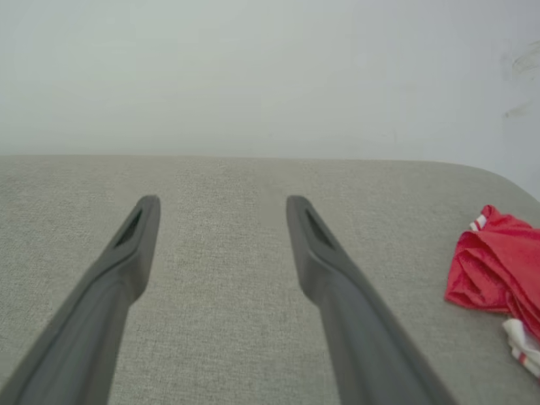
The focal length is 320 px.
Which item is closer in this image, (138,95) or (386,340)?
(386,340)

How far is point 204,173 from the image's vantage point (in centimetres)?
43.8

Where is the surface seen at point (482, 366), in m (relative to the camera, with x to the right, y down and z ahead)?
(0.145, 0.113, 0.246)

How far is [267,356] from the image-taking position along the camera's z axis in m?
0.23

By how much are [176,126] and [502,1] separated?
0.58 meters

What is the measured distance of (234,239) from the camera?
1.057ft

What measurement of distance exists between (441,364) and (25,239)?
0.38 metres

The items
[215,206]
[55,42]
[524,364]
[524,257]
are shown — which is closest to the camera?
[524,364]

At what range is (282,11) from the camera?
1.705 feet

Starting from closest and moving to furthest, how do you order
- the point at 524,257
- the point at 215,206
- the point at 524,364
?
the point at 524,364 → the point at 524,257 → the point at 215,206

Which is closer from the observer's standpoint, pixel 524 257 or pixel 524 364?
pixel 524 364

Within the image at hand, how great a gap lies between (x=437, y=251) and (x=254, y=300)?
188 mm

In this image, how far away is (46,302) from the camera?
0.24 metres

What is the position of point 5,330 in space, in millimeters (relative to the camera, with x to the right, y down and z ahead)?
(-205, 101, 222)

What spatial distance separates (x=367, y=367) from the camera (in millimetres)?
67

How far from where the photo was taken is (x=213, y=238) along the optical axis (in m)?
0.32

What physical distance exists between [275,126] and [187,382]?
0.51 metres

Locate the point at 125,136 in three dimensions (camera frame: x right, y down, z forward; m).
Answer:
(-0.306, -0.141, 0.636)

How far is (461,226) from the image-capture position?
0.37 metres

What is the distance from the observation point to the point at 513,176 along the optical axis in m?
0.71

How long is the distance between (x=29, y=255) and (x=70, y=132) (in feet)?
1.47

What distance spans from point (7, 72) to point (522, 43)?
936mm

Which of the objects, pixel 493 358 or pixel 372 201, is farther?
pixel 372 201
